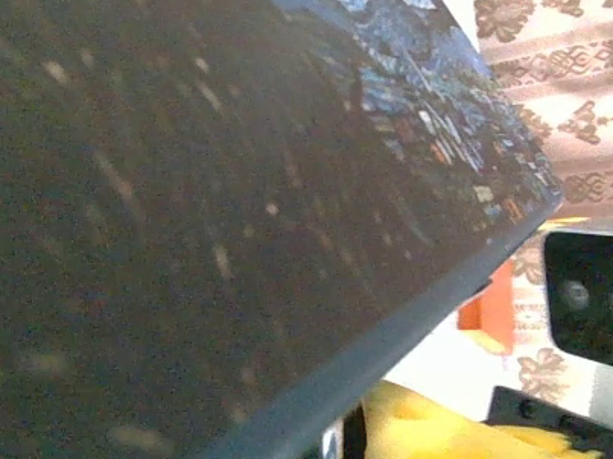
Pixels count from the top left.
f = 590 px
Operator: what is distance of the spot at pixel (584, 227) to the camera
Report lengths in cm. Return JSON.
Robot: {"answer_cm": 18.4}
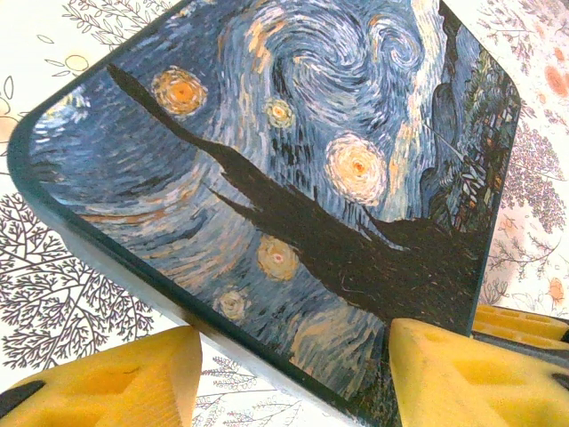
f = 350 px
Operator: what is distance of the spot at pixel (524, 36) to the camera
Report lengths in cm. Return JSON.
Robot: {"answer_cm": 37.8}
